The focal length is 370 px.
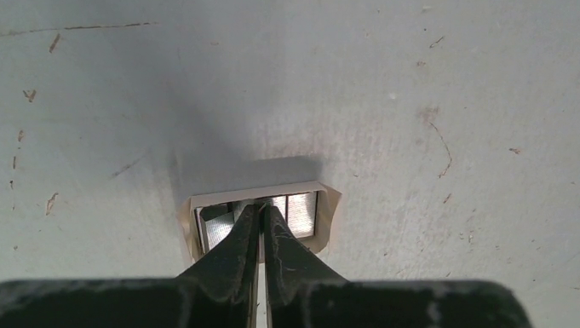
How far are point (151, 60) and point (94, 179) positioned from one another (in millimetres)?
51

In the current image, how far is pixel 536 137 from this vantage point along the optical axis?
0.585ft

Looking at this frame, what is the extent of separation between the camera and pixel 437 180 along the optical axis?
0.177m

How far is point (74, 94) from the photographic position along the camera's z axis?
0.114m

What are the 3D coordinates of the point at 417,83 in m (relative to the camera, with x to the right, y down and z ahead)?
(0.049, -0.031, 0.145)

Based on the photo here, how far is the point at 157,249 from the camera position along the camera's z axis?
6.14 inches

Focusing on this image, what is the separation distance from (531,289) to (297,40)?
9.64 inches

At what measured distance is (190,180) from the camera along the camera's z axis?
0.142 m

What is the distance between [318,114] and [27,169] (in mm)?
107

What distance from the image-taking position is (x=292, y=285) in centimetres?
7.2

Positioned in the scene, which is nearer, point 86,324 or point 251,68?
point 86,324

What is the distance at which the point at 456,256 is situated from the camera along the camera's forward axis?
21.5 cm

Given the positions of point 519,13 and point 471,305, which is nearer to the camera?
point 471,305

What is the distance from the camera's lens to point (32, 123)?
115 millimetres

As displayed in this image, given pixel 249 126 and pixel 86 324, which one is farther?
pixel 249 126

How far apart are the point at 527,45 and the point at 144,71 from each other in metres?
0.145

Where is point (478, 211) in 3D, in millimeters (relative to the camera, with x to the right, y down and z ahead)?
(98, 25, 197)

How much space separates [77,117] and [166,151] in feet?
0.103

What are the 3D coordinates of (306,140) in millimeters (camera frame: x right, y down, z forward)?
(6, -9, 146)

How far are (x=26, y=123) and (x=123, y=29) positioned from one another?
0.046m

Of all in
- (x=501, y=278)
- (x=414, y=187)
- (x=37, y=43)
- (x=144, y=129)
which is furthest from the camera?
(x=501, y=278)

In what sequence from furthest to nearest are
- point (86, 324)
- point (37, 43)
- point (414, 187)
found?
point (414, 187), point (37, 43), point (86, 324)

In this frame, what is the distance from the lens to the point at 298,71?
0.426 feet
